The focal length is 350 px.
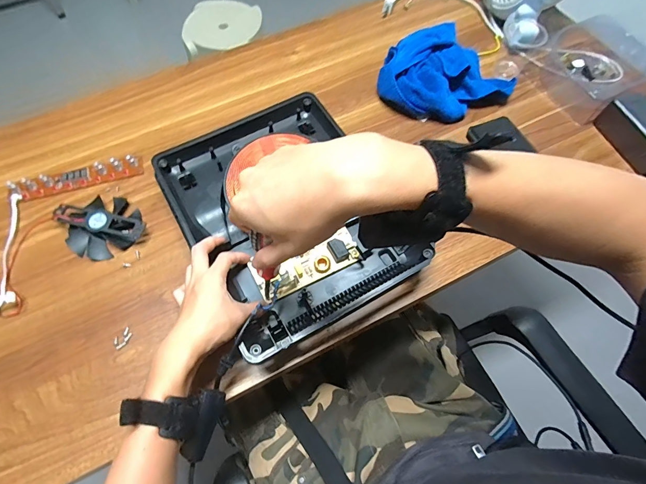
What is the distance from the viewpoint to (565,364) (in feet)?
1.745

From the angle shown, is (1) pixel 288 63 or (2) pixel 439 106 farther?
(1) pixel 288 63

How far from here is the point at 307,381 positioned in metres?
0.638

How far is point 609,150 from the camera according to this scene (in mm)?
616

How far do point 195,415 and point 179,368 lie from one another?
0.061 meters

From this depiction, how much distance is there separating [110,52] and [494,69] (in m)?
2.377

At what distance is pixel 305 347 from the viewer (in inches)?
17.67

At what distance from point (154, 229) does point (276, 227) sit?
1.119 feet

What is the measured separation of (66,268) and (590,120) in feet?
2.933

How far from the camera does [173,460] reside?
0.303 meters

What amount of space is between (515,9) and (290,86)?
1.493 ft

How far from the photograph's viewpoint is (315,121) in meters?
0.582

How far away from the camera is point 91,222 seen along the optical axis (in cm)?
49.7

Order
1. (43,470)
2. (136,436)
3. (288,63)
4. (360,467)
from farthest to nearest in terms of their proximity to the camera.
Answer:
(288,63), (360,467), (43,470), (136,436)

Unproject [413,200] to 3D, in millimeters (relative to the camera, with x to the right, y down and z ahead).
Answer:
(59, -26, 236)

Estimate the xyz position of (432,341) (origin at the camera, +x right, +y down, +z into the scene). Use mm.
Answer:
(195, 179, 629)

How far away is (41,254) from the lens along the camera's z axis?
0.490 m

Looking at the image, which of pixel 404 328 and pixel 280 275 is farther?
pixel 404 328

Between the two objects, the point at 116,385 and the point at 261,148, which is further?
the point at 261,148

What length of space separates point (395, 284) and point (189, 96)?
50.2 cm

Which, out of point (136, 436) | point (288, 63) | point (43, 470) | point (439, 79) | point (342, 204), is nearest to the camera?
point (342, 204)

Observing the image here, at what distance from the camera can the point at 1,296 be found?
0.450m

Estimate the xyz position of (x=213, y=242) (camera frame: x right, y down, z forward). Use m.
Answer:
(-0.142, 0.002, 0.449)
